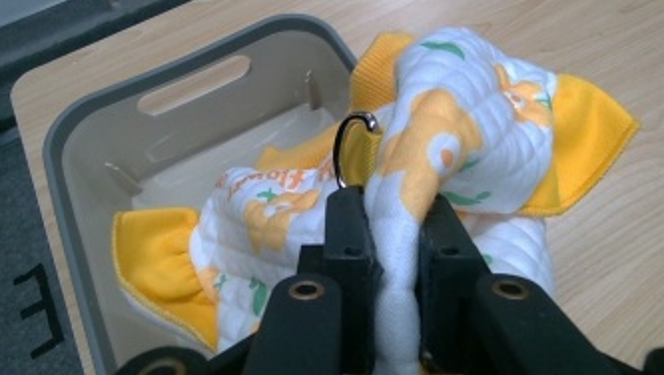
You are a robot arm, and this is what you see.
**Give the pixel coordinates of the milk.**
I can't spot any milk.

